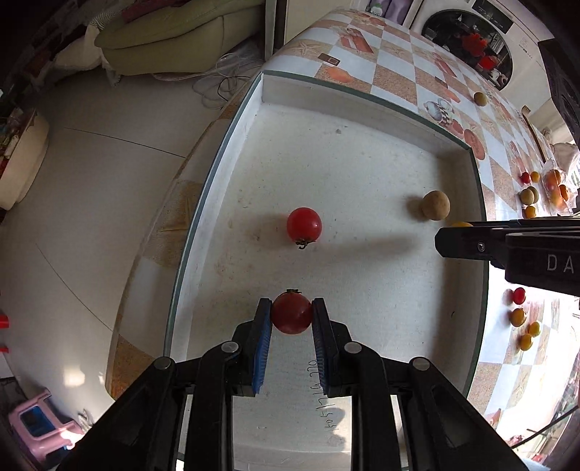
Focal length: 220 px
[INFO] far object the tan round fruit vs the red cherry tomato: the tan round fruit
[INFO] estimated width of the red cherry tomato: 0.9in
